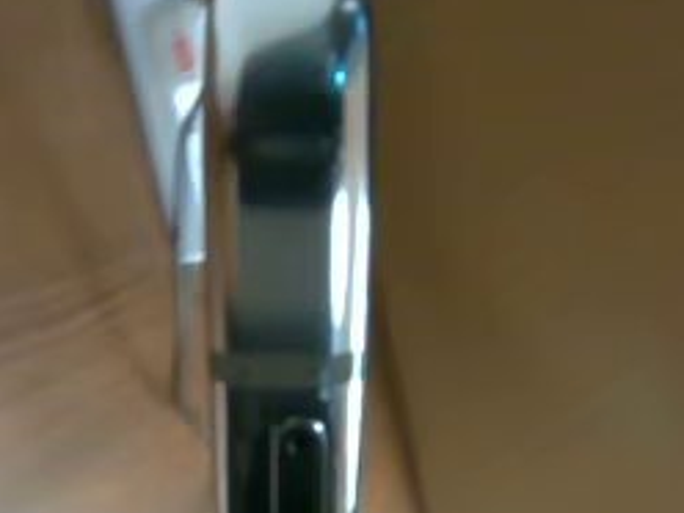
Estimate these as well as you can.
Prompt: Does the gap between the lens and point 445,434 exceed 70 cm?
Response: Yes.

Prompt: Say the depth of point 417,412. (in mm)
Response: The depth is 948 mm.

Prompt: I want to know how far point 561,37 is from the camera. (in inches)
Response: It's roughly 33.6 in from the lens.

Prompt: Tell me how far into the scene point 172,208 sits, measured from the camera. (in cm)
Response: That's 54.2 cm.

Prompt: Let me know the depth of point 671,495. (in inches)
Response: The camera is 34.9 in from point 671,495.

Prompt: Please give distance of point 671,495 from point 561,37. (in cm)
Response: About 45.8 cm.

